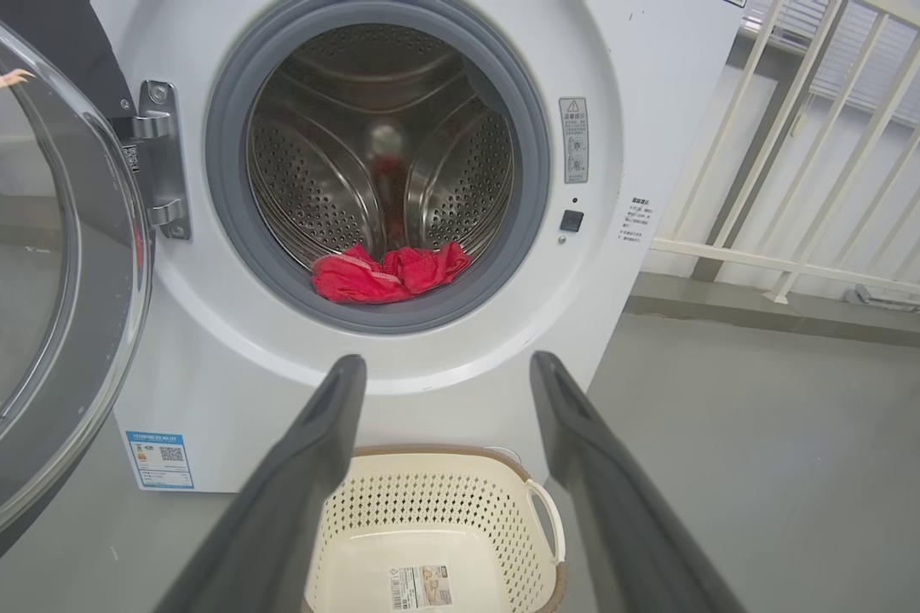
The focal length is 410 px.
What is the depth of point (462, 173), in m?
0.70
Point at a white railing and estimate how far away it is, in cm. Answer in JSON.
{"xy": [879, 218], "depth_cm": 124.5}
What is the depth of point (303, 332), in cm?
47.2
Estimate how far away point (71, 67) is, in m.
0.25
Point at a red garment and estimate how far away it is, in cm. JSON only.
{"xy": [349, 279], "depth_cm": 50.2}
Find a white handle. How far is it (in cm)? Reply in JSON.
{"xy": [531, 484], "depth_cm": 51.4}
